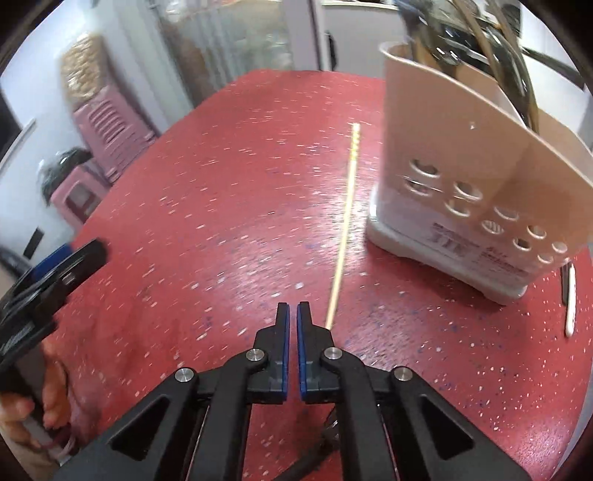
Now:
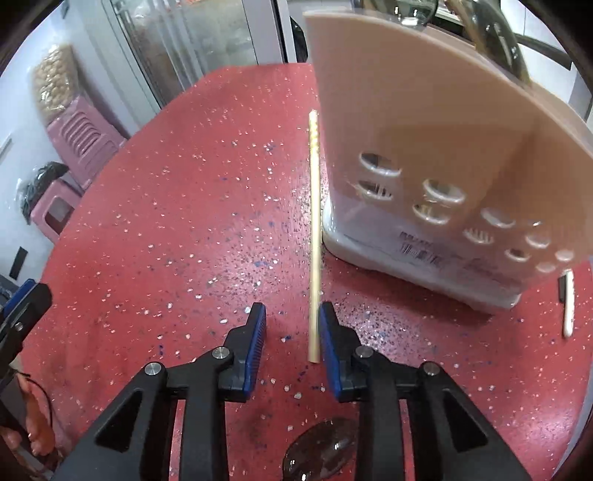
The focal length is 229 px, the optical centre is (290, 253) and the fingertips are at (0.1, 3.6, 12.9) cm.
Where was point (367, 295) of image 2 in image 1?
[398, 279]
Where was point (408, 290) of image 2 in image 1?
[433, 276]
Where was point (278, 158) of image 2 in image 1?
[321, 158]
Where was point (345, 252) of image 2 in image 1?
[384, 240]
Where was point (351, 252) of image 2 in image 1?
[389, 240]
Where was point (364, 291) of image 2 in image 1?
[396, 276]
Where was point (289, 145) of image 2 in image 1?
[330, 148]
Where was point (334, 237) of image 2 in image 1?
[376, 227]
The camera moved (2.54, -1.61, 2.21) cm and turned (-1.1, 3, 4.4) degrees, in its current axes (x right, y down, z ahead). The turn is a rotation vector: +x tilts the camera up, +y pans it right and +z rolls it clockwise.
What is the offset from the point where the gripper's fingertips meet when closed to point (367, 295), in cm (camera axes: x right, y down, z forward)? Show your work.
In image 1: (398, 279)
Lens distortion: small
Corrected for the turn = (398, 279) rotated by (1.1, -3, -4.4) degrees = (385, 266)
Shift in y = 266 − 295 = -29 px
Pixels from centre = 266 − 253 = 13 px
Depth = (focal length × move down − pixels from centre × move ahead) / shift = (229 × (-1.61) − 13 × 2.21) / (-29) = (-368.69 − 28.73) / (-29) = -397.42 / (-29) = 13.7 cm
Right of the camera ≈ 4.9 cm
Down from the camera ≈ 2.6 cm
From the fingertips = (right, down, depth) − fingertips = (4.9, 2.6, 13.7) − (0.1, 3.6, 12.9) = (4.8, -1.0, 0.8) cm
If I closed now, would that point be between the fingertips? maybe
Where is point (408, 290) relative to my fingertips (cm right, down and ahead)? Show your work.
In image 1: (433, 276)
Lens distortion: large, but it mostly cancels out here
Corrected for the turn = (433, 276) rotated by (1.1, -3, -4.4) degrees = (418, 261)
Shift in y = 261 − 290 = -29 px
Pixels from centre = 261 − 253 = 8 px
Depth = (focal length × move down − pixels from centre × move ahead) / shift = (229 × (-1.61) − 8 × 2.21) / (-29) = (-368.69 − 17.68) / (-29) = -386.37 / (-29) = 13.3 cm
Right of the camera ≈ 7.7 cm
Down from the camera ≈ 2.4 cm
From the fingertips = (right, down, depth) − fingertips = (7.7, 2.4, 13.3) − (0.1, 3.6, 12.9) = (7.6, -1.2, 0.4) cm
If I closed now, would that point be between the fingertips? no
